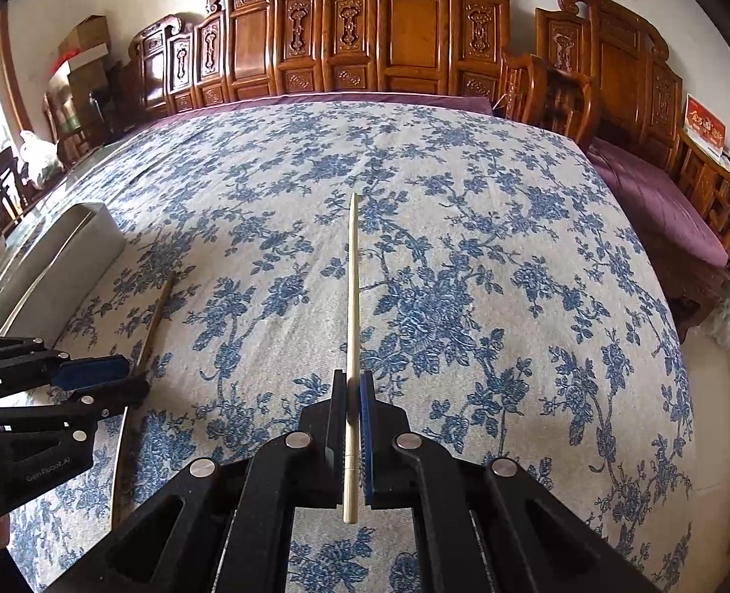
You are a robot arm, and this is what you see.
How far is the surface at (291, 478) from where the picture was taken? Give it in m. 0.068 metres
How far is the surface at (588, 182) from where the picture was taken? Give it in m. 0.303 metres
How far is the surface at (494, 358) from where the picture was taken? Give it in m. 0.159 metres
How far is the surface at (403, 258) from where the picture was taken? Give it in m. 0.212 metres
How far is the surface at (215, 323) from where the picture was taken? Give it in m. 0.182 metres
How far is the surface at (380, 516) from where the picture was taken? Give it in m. 0.110 metres
